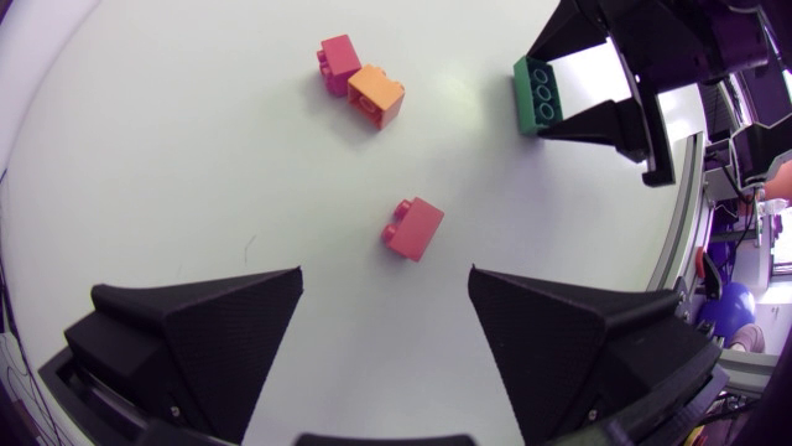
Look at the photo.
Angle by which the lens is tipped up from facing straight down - 8°
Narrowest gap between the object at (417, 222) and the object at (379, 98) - 5.1 cm
